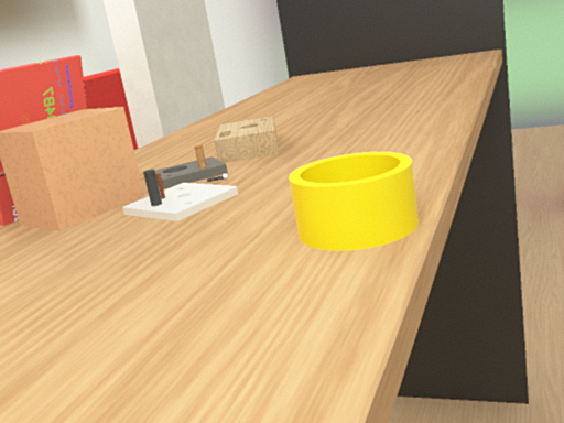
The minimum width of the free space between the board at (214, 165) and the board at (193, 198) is 27 mm.
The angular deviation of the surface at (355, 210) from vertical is 0°.
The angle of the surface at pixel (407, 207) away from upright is 0°.
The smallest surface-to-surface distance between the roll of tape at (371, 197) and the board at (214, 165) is 240 mm.
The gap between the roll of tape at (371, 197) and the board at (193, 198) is 136 mm.
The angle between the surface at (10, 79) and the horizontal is 77°.
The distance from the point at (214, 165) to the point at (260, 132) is 85 mm.
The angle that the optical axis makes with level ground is 17°.
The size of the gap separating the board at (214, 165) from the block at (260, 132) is 7 mm.
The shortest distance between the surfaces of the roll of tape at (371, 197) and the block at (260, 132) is 280 mm.
